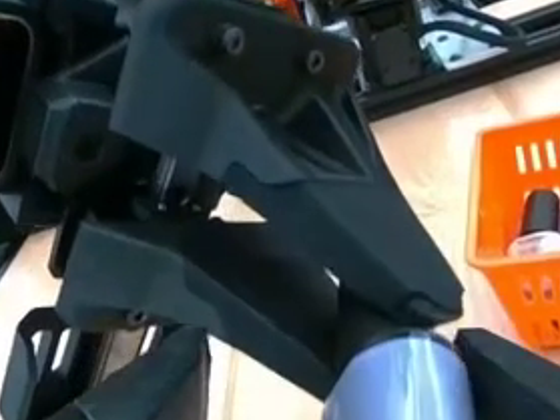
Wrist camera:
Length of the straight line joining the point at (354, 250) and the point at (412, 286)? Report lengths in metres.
0.011 metres
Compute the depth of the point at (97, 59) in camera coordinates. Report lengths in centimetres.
15.1 centimetres
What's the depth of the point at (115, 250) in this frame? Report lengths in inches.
5.5 inches
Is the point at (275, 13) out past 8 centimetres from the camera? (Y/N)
Y
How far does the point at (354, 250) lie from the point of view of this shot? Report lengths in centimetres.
11.0 centimetres
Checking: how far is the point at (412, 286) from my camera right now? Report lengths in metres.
0.106 metres
